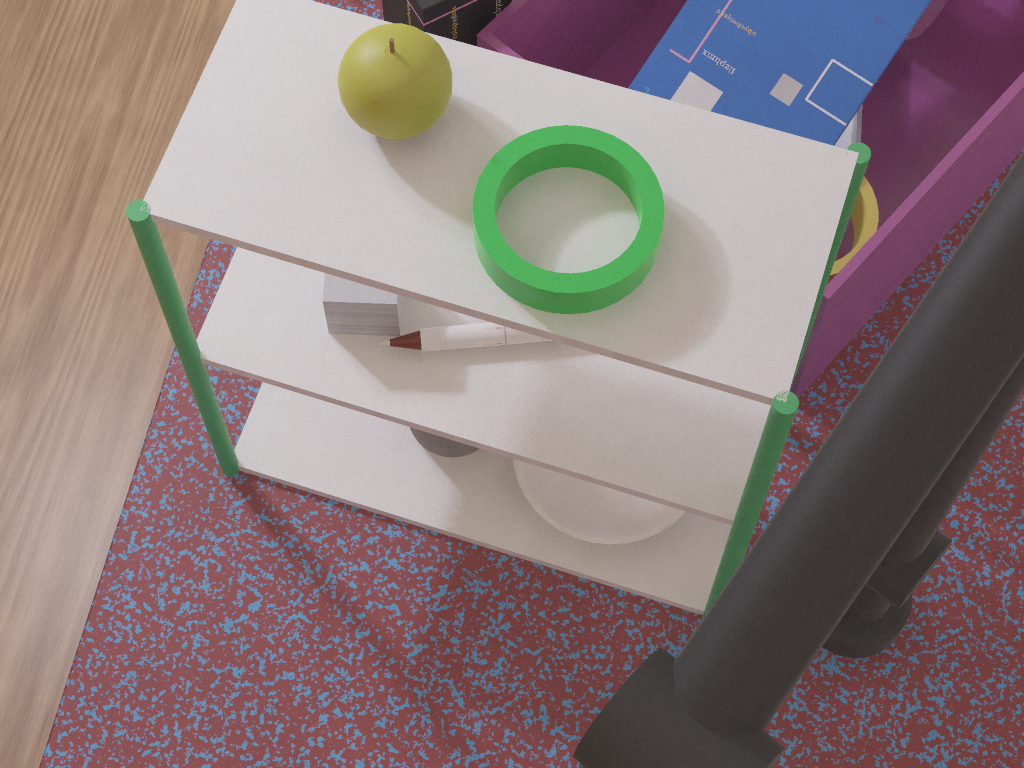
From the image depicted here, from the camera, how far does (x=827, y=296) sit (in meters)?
1.199

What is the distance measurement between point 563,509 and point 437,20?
0.342 meters

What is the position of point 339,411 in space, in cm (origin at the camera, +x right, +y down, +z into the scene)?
(-12.2, 1.9, 134.1)

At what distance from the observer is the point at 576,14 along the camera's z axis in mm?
1376

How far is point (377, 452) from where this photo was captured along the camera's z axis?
132.8 centimetres

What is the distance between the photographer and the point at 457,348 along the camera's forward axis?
1157mm

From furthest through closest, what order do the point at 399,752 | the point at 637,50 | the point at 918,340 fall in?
the point at 637,50
the point at 399,752
the point at 918,340

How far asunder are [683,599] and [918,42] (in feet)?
1.632

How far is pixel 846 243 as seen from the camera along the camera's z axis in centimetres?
140.4

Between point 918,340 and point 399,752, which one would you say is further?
point 399,752

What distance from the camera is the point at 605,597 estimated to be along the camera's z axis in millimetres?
1295

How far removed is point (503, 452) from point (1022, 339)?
0.505m

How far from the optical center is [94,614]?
1288 mm

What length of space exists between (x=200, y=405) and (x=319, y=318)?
10.8 centimetres

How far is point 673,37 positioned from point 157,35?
1072 millimetres

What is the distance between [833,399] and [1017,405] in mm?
132

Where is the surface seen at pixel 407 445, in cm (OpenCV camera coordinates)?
(-7.3, 4.3, 133.1)

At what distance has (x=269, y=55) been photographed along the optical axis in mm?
1036

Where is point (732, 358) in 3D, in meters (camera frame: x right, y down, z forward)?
(0.112, -0.013, 0.962)

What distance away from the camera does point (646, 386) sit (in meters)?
1.153

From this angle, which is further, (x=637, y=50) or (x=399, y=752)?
(x=637, y=50)

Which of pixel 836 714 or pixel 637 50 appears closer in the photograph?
pixel 836 714

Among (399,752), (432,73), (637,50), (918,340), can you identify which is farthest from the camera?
(637,50)
